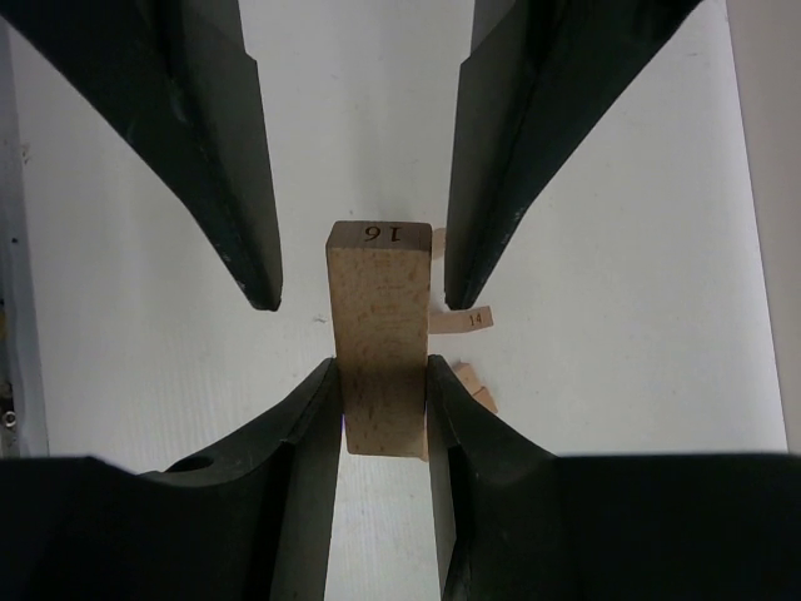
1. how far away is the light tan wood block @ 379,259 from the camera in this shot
11.8 cm
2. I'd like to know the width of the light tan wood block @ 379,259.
2.4 cm
